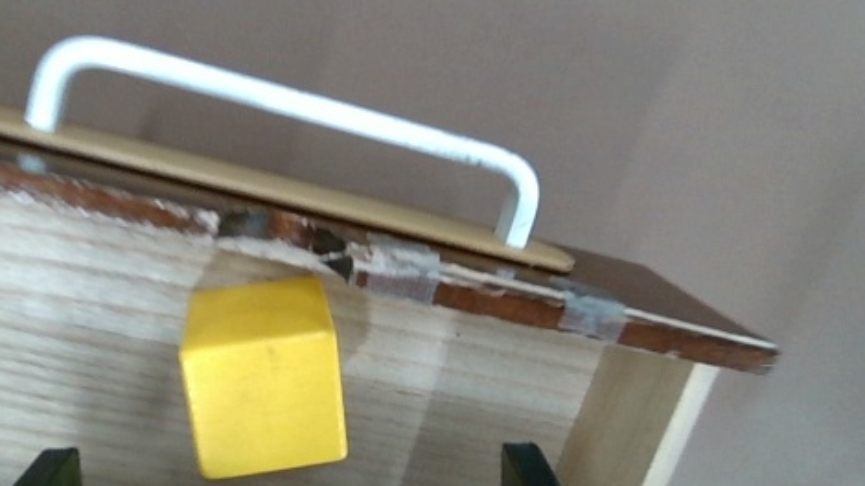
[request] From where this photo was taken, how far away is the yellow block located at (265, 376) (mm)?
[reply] Around 219 millimetres.
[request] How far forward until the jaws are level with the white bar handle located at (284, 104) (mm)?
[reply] I'd say 64 millimetres.
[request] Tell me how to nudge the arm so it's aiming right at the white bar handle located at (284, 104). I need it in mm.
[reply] Adjust 6 millimetres left and 82 millimetres up.
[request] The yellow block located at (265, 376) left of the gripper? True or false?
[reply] True
